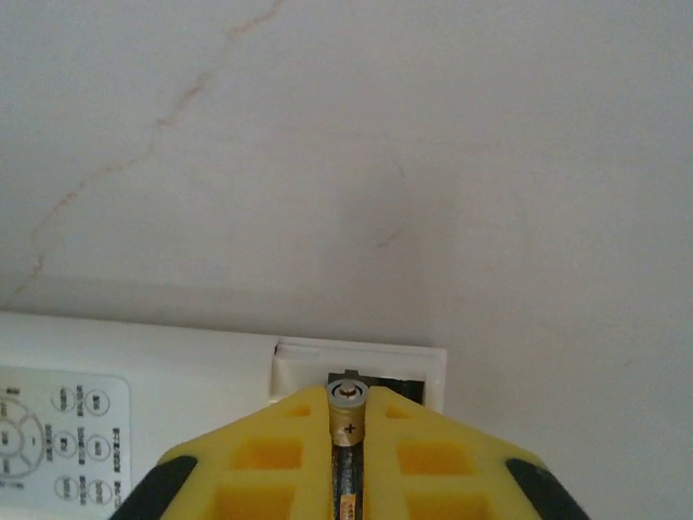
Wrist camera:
Question: What is the true 3D distance from the point at (x=410, y=27) to the point at (x=161, y=323)?
Options: 15.1 cm | 6.0 cm | 9.5 cm | 23.9 cm
Answer: 9.5 cm

Question: At what distance from the camera does the point at (x=557, y=234) appear?
Options: 1.8 cm | 9.8 cm | 5.6 cm | 3.2 cm
Answer: 9.8 cm

Question: Checking: how far is the point at (x=397, y=369) from my camera right now?
Options: 29.8 cm | 52.3 cm | 17.0 cm | 9.7 cm
Answer: 9.7 cm

Question: distance from camera to the point at (x=126, y=112)?
Options: 45.5 cm | 22.0 cm | 93.9 cm | 10.7 cm
Answer: 10.7 cm

Question: Looking at this photo, what's the depth of the point at (x=410, y=27)?
Options: 4.7 cm | 9.7 cm
Answer: 9.7 cm

Question: Does the point at (x=161, y=323) fall at a range of less than 24 cm from the camera?
Options: No | Yes
Answer: Yes

